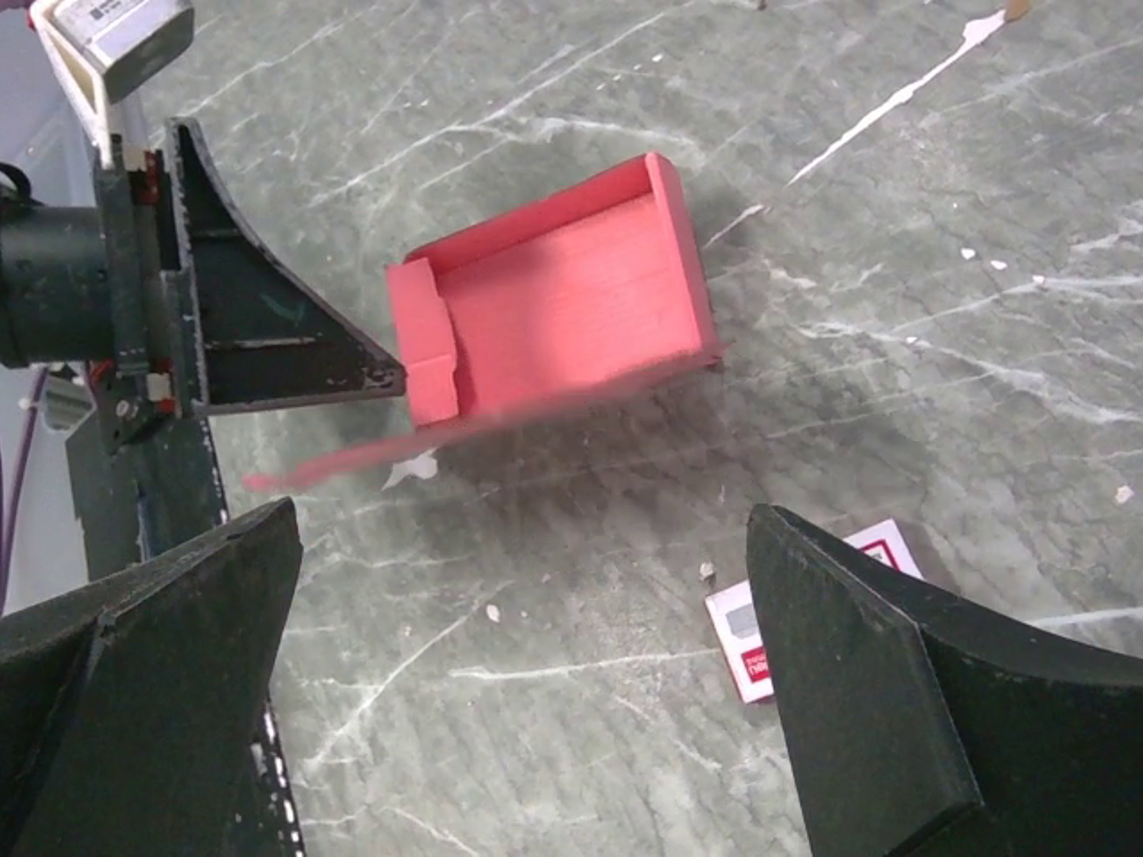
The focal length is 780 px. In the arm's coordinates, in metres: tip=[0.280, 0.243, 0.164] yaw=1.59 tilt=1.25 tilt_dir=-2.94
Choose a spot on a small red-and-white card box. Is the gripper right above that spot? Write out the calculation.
Small red-and-white card box: pixel (747, 670)
Going straight down, the gripper lands at: (753, 601)
Gap right in the image ≈ 0.001 m
Gap up in the image ≈ -0.023 m
Image right, in the arm's axes = (cos(yaw), sin(yaw)) = (cos(1.59), sin(1.59)) = (-0.019, 1.000)
Image up, in the arm's axes = (-sin(yaw), cos(yaw)) = (-1.000, -0.019)
Move = gap right · image right + gap up · image up = 0.001 · (-0.019, 1.000) + (-0.023) · (-1.000, -0.019) = (0.023, 0.001) m
Target = tip + move = (0.280, 0.243) + (0.023, 0.001) = (0.303, 0.244) m
Distance to move = √(0.023² + 0.001²) = 0.023 m
Lined up (within 0.02 m)? 0.023 ≥ 0.02, so no
